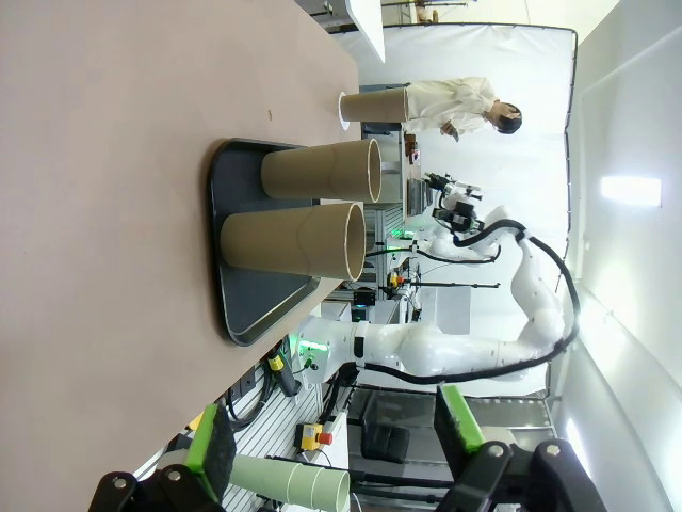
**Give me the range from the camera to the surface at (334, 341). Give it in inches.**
approx. 39.7 in

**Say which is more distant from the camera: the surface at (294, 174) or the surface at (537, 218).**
the surface at (537, 218)

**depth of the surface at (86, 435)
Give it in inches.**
approx. 9.7 in

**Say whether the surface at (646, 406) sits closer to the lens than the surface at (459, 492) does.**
no

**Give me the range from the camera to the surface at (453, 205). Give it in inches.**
approx. 44.1 in

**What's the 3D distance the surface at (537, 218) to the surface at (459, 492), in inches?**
approx. 139.7 in

